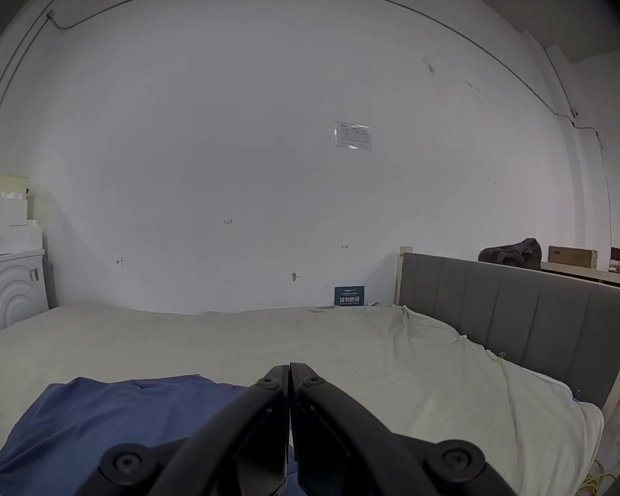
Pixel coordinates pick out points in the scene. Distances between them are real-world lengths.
distance from the spot at x=219, y=285 to the spot at x=151, y=265 is roughly 40 centimeters
The distance between the lens and the spot at x=329, y=175 is 122 centimeters.
The spot at x=329, y=175 lies at a distance from the spot at x=151, y=382 of about 119 centimeters.
A straight line from the spot at x=455, y=293 to the spot at x=470, y=207 would be 102 centimeters long.
